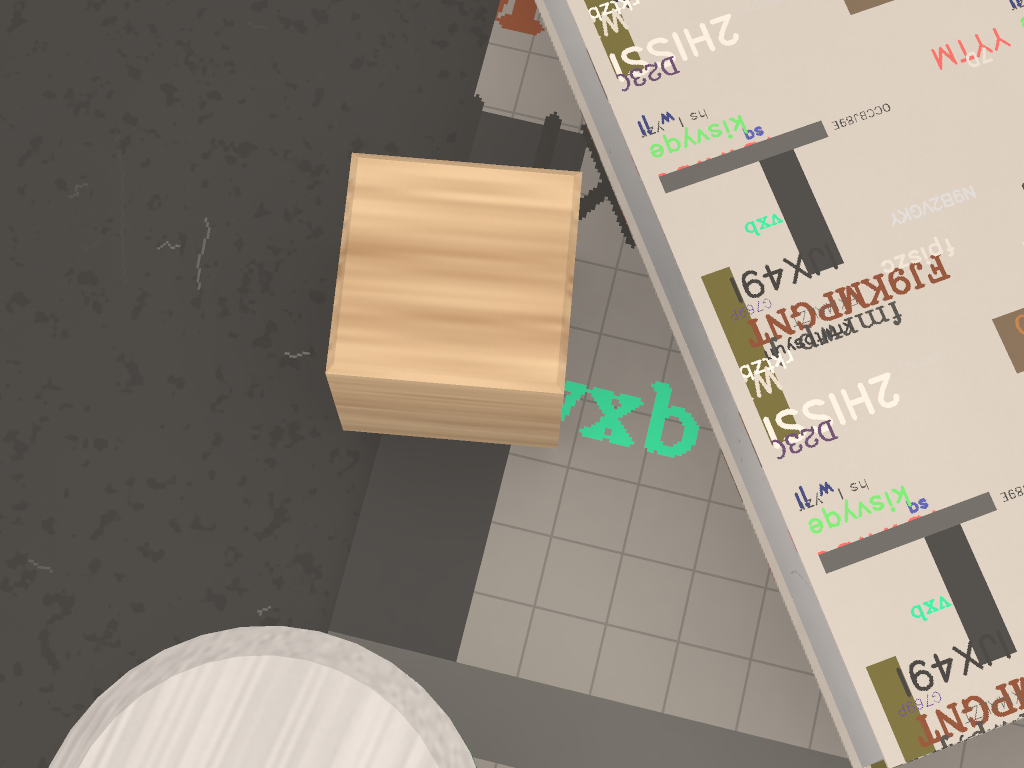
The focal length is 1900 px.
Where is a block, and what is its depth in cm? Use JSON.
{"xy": [454, 300], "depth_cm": 32.6}
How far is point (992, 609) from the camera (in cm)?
32.4
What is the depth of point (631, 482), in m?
0.36
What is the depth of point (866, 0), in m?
0.36
